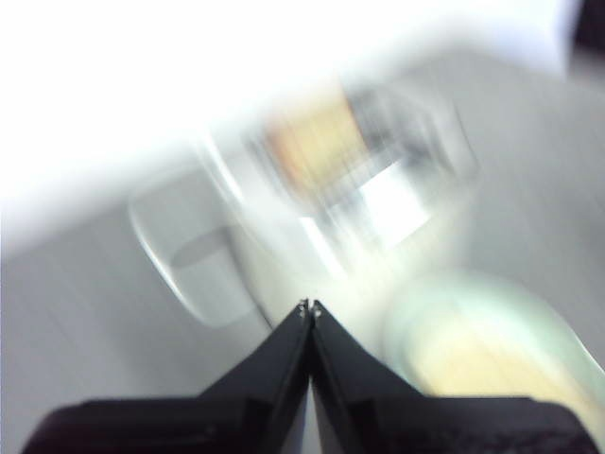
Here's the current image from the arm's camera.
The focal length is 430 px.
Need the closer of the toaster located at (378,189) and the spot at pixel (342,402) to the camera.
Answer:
the spot at pixel (342,402)
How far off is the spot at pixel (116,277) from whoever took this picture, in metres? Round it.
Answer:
around 0.58 m
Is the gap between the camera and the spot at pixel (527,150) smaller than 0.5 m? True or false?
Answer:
false
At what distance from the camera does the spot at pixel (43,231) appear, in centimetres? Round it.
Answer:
around 66 cm
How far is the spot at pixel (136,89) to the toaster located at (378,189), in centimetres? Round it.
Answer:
around 53 cm
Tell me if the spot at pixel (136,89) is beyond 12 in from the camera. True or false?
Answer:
true
